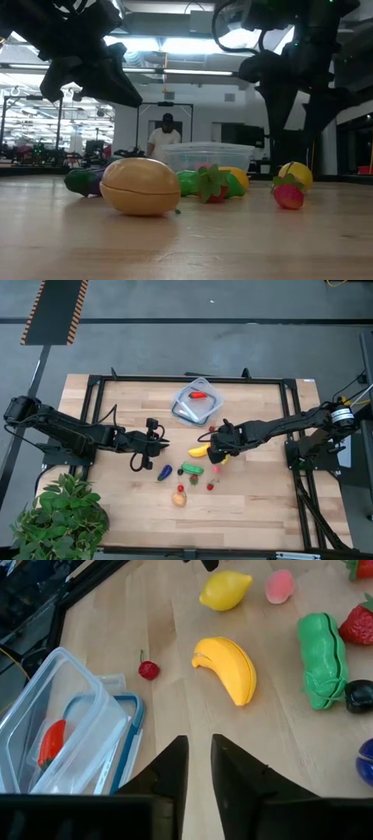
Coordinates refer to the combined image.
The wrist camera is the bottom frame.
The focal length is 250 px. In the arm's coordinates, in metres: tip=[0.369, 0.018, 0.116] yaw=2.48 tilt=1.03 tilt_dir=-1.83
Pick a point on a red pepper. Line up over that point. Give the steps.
Red pepper: pixel (50, 743)
Where the gripper would land: (276, 797)
Offset right in the image: about -0.274 m
Offset up in the image: about 0.095 m
Image right, in the arm's axes = (cos(yaw), sin(yaw)) = (cos(2.48), sin(2.48)) = (-0.789, 0.614)
Image up, in the arm's axes = (-sin(yaw), cos(yaw)) = (-0.614, -0.789)
Move = offset right * image right + offset up * image up = -0.274 * (-0.789, 0.614) + 0.095 * (-0.614, -0.789) = (0.158, -0.243) m
Goal = tip + move = (0.369, 0.018) + (0.158, -0.243) = (0.527, -0.225) m
Distance to move = sqrt(0.158^2 + (-0.243)^2) = 0.290 m
Already lined up (within 0.02 m)? 0.290 >= 0.02, so no
